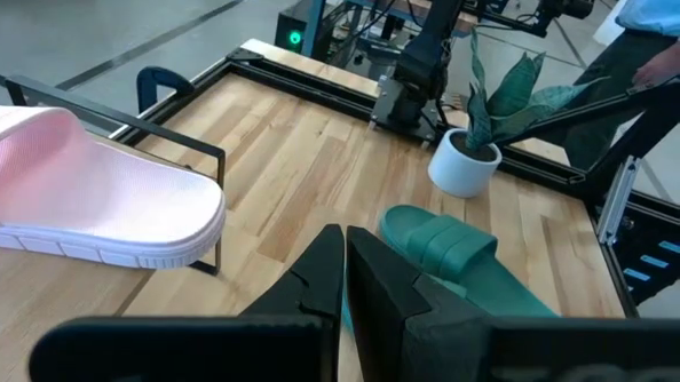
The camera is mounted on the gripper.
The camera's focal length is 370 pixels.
To stretch a string straight from the camera to one object, which needs the shorter string, the sage green slide at x=444, y=245 or the pink slide at x=53, y=193?
the pink slide
Sweeping a vertical line from the image's left edge toward its right, would it reach the pink slide at x=53, y=193 before the sage green slide at x=444, y=245?
yes
Were both items moved onto the same ray from the camera without changing their distances, which would be the occluder, the sage green slide at x=444, y=245 or the pink slide at x=53, y=193?
the pink slide
If a card slides sideways across the lens and the pink slide at x=53, y=193 is still visible after the sage green slide at x=444, y=245 is hidden, which side did the card come from, right or left?
right
